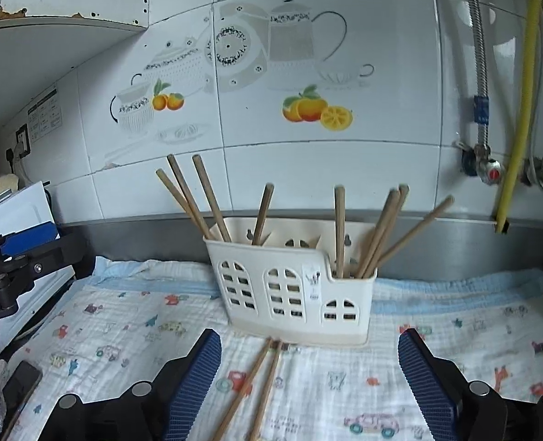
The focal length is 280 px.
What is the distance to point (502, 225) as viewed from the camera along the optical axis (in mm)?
344

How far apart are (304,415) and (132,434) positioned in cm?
24.4

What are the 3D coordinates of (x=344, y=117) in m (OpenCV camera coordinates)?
(0.099, -0.150, 0.377)

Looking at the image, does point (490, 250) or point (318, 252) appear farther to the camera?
point (490, 250)

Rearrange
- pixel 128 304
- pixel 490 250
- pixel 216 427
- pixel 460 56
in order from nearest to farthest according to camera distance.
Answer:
1. pixel 216 427
2. pixel 460 56
3. pixel 490 250
4. pixel 128 304

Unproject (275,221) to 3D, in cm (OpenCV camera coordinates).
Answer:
(0.4, 0.2, 34.4)

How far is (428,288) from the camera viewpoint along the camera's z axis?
0.393m

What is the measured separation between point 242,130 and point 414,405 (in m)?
0.433

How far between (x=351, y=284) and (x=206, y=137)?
1.046ft

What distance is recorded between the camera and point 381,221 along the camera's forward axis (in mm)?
201

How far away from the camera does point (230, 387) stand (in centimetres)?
28.1

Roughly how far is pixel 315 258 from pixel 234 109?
10.65 inches

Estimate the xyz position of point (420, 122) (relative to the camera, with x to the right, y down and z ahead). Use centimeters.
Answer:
(20.7, -14.9, 34.8)

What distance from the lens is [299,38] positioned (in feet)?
1.128

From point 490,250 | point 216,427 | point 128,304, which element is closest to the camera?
point 216,427

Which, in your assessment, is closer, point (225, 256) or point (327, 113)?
point (225, 256)

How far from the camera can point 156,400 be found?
0.212 feet

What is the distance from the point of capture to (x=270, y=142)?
41.8cm

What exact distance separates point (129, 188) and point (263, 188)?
279 millimetres

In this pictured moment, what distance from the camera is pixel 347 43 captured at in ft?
1.086

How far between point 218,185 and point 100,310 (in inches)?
12.57

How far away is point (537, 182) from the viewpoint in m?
0.288
